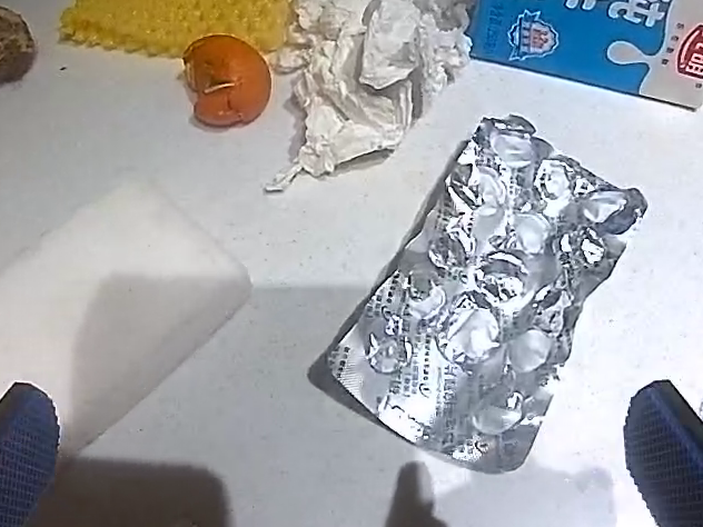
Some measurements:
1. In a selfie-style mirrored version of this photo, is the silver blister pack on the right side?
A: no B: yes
A
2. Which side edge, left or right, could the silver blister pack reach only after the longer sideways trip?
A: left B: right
A
